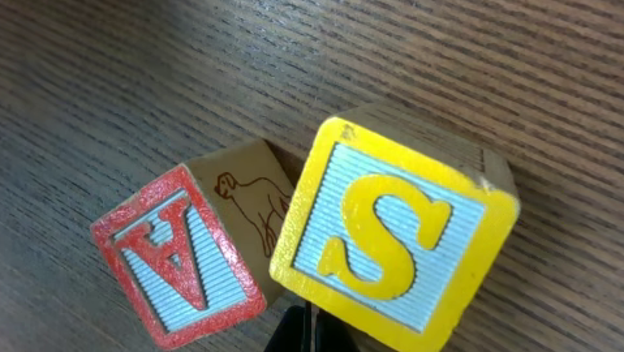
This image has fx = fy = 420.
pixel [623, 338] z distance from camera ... 81 mm
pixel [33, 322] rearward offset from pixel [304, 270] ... 79 mm
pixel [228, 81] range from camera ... 98 mm
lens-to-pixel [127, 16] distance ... 104 mm
